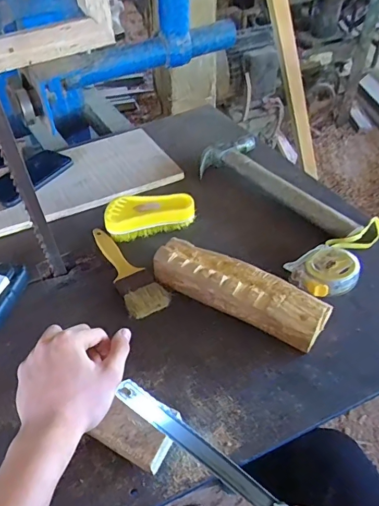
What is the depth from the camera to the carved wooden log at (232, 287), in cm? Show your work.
Edges: (157, 249), (323, 329)
True size parallel to the image plane ≈ 21.6 cm
Apparent size = √((323 − 157)² + (329 − 249)²) = 184 px
Focal length ≈ 410 px
Depth = focal length × true size / apparent size = 410 × 21.6 / 184 = 48.1 cm
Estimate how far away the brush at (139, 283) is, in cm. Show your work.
Edges: (92, 230), (166, 307)
True size parallel to the image plane ≈ 14.2 cm
Apparent size = √((166 − 92)² + (307 − 230)²) = 107 px
Depth = focal length × true size / apparent size = 410 × 14.2 / 107 = 54.4 cm
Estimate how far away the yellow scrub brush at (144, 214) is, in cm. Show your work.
Edges: (103, 221), (195, 214)
True size parallel to the image plane ≈ 12.9 cm
Apparent size = √((195 − 103)² + (221 − 214)²) = 92 px
Depth = focal length × true size / apparent size = 410 × 12.9 / 92 = 57.5 cm
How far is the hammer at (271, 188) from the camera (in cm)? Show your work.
Edges: (202, 155), (362, 227)
True size parallel to the image plane ≈ 26.1 cm
Apparent size = √((362 − 202)² + (227 − 155)²) = 175 px
Depth = focal length × true size / apparent size = 410 × 26.1 / 175 = 61.1 cm
